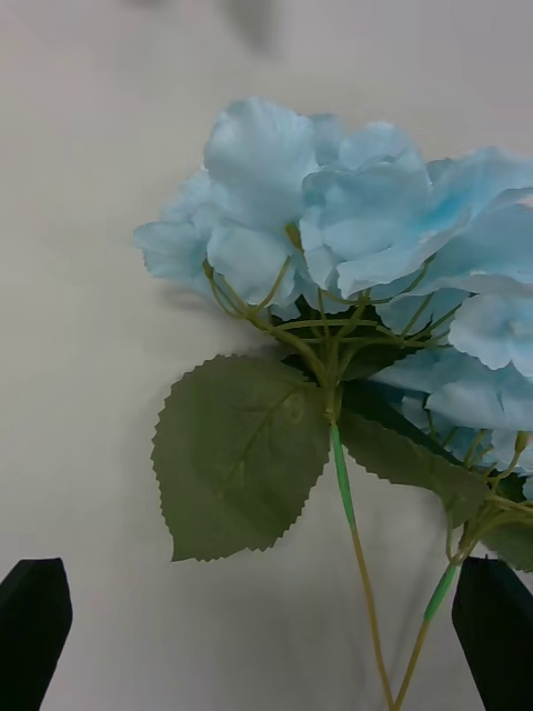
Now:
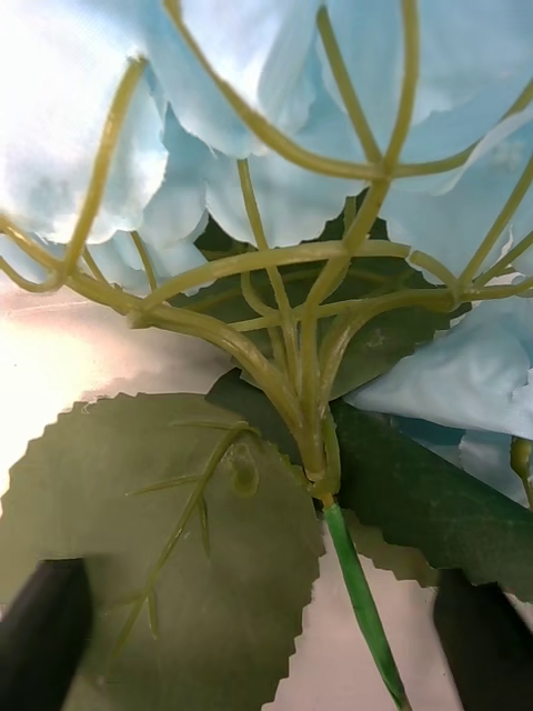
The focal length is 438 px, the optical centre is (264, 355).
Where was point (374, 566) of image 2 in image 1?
[356, 464]
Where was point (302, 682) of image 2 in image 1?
[312, 529]
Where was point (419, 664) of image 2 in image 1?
[375, 522]
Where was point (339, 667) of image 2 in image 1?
[332, 521]
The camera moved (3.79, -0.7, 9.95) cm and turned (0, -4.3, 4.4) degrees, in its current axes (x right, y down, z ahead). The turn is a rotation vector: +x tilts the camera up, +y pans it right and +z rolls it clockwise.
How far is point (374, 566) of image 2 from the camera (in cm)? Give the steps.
Match in image 1: (356, 464)
Lens distortion: small
With the camera's turn undone = (356, 464) rotated by (0, 4.3, -4.4) degrees = (399, 457)
Shift in y = 457 - 566 = -109 px
Pixels from centre = 457 - 355 = 102 px
Depth = (focal length · move down - pixels from centre · move ahead) / shift = (438 · (-0.7) - 102 · 9.95) / (-109) = (-306.6 - 1014.9) / (-109) = -1321.5 / (-109) = 12.1 cm
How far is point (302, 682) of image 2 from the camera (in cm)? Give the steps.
Match in image 1: (312, 529)
Lens distortion: too large to triangulate
Depth ≈ 12.5 cm
